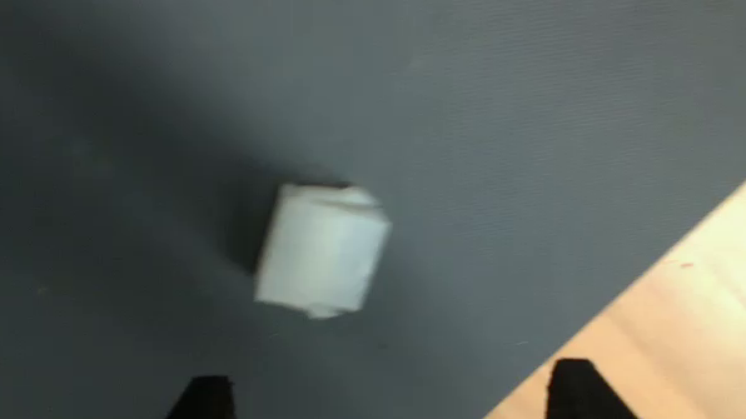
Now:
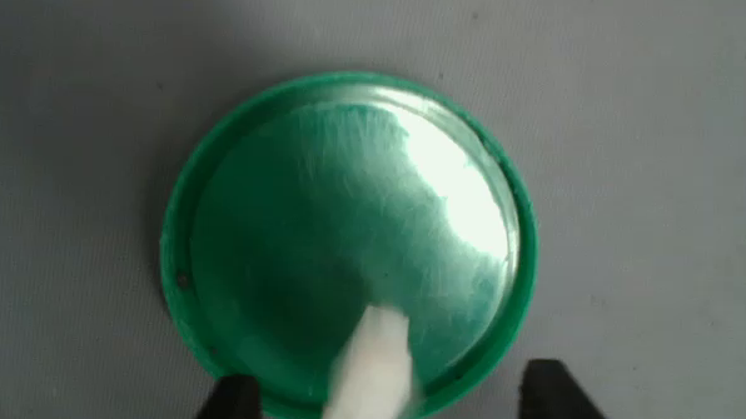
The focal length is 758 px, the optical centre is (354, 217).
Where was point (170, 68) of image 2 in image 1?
out of view
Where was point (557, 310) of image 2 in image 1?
out of view
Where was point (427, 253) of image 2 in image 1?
out of view
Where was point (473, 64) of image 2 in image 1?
out of view
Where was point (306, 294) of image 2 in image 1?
out of view
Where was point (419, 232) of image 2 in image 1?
out of view
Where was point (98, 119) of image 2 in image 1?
out of view
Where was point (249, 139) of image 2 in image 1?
out of view
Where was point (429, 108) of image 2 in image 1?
out of view
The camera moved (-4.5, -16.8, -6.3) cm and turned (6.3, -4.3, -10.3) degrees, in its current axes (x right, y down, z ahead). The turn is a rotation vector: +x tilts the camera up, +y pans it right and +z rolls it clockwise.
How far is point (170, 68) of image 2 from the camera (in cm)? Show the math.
Same point in image 1: out of view, so can't triangulate
Depth by eye ≈ 16.7 cm
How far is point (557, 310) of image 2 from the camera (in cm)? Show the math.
Same point in image 1: out of view, so can't triangulate
Depth by eye ≈ 18.9 cm
